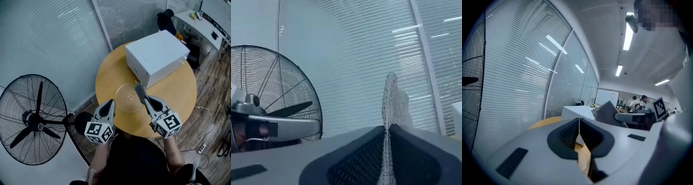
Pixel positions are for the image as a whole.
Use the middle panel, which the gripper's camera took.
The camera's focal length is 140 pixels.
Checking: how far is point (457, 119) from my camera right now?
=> 33.0 cm
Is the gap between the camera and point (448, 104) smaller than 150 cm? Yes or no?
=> yes
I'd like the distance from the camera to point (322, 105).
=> 98.6 cm
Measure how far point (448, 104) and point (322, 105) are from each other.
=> 81.7 cm
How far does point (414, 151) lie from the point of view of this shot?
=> 7.4 cm
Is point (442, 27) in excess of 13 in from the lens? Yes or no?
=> yes
